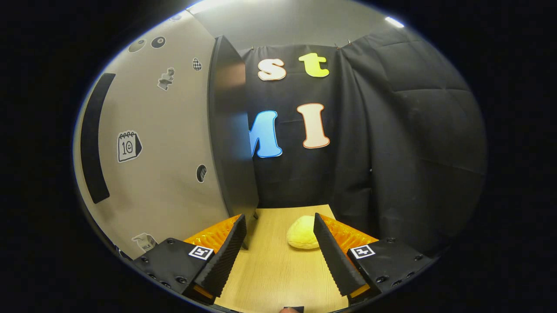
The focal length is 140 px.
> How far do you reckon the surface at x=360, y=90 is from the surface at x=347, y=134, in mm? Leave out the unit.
353
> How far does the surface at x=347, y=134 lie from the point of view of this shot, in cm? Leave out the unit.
75.9
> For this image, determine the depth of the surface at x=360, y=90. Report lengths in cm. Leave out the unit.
66.6
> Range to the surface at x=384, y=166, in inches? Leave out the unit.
23.0
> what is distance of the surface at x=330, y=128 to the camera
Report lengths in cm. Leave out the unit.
77.6
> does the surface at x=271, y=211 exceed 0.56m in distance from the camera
yes
